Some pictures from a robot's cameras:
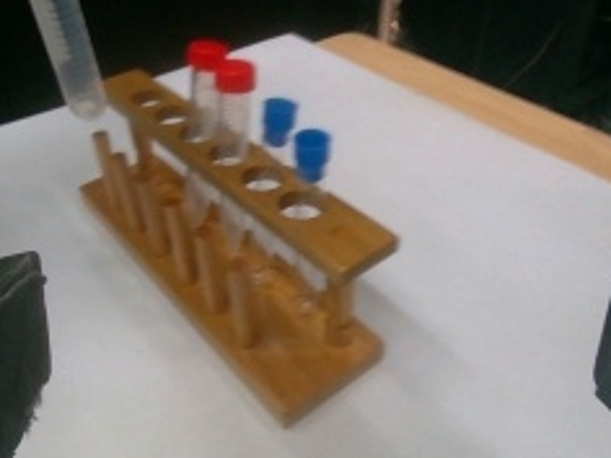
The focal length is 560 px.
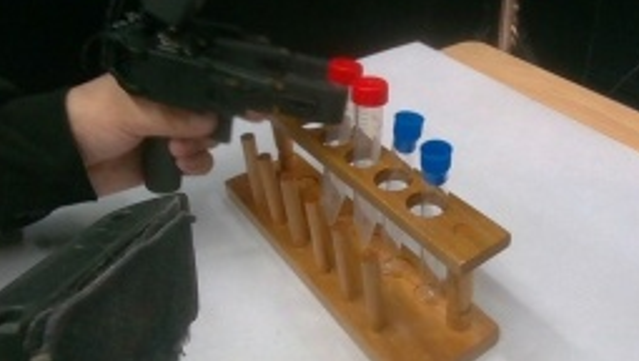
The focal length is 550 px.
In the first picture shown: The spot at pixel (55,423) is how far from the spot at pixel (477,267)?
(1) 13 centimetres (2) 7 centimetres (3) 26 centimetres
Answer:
(3)
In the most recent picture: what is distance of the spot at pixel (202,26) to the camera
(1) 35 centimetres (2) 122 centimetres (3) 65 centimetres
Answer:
(1)
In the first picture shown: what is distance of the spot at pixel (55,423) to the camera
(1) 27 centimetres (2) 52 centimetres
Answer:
(1)
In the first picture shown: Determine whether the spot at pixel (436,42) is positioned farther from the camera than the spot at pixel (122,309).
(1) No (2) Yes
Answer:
(2)
